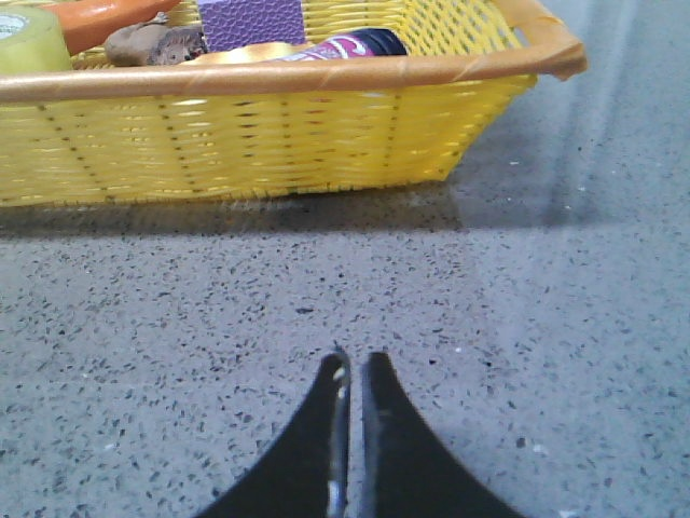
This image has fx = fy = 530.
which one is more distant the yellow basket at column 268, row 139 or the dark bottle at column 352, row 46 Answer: The dark bottle.
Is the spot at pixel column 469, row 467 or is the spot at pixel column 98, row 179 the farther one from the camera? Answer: The spot at pixel column 98, row 179.
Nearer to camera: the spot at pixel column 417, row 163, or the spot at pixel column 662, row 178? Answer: The spot at pixel column 417, row 163.
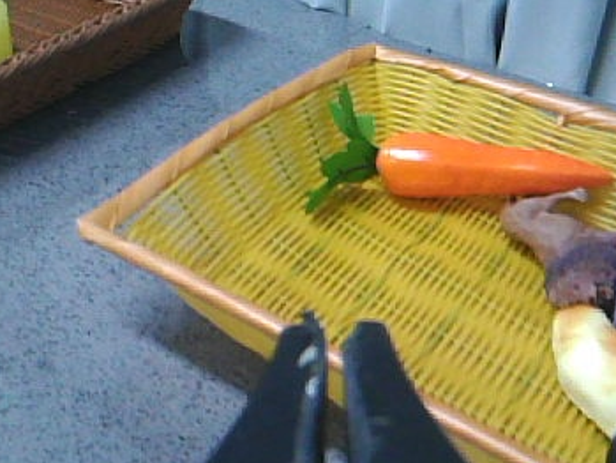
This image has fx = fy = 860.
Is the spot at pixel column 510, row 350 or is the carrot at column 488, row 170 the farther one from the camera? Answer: The carrot at column 488, row 170.
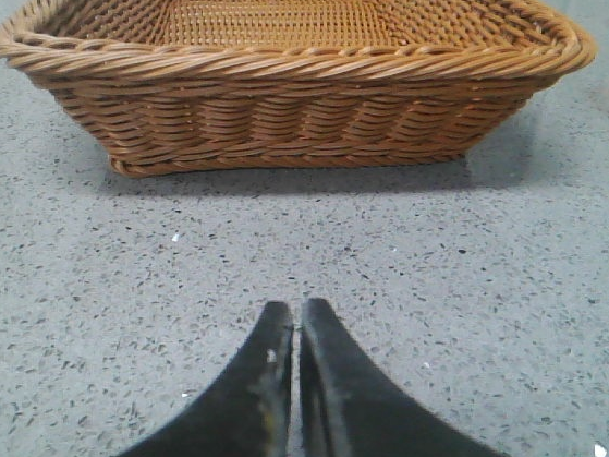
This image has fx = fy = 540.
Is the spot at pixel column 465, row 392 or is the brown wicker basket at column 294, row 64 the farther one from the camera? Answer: The brown wicker basket at column 294, row 64.
